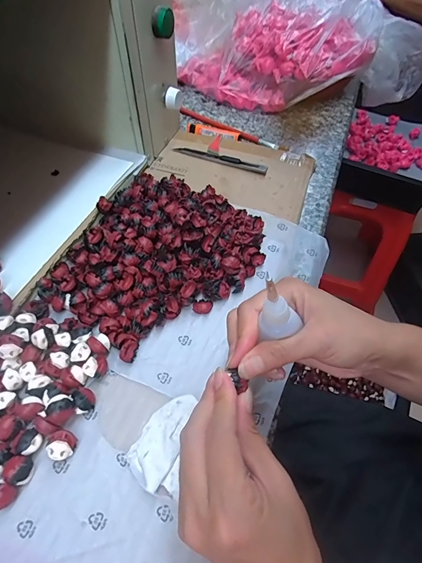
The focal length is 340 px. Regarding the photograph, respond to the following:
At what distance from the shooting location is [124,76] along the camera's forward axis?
364 millimetres

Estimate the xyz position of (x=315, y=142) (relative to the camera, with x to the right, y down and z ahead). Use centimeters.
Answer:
(15.8, -21.1, 51.2)

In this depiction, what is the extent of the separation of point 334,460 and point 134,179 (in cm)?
39.4

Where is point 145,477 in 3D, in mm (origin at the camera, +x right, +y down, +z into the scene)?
(-46, 138, 237)

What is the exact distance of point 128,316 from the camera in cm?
30.7

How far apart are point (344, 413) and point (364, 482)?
7.4 centimetres

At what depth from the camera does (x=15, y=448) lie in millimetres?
244

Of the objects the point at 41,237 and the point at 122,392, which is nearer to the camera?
the point at 122,392

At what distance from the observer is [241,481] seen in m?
0.160

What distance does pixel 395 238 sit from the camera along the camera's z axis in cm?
90.9

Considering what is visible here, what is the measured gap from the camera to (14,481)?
232mm

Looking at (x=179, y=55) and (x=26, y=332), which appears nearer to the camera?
(x=26, y=332)

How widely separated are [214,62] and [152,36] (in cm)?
25.2

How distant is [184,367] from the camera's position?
0.297 meters

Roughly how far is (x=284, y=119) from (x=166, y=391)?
47.1 cm

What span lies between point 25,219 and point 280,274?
288 mm

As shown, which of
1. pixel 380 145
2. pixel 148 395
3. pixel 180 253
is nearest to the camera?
pixel 148 395

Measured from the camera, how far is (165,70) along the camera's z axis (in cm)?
41.7

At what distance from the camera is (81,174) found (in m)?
0.415

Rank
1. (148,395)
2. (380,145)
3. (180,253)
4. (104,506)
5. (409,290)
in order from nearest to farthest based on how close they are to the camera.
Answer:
(104,506)
(148,395)
(180,253)
(380,145)
(409,290)

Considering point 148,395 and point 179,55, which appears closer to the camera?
point 148,395

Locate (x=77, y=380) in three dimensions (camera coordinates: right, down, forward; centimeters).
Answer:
(-10.9, 8.1, 27.5)

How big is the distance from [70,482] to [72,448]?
22 mm
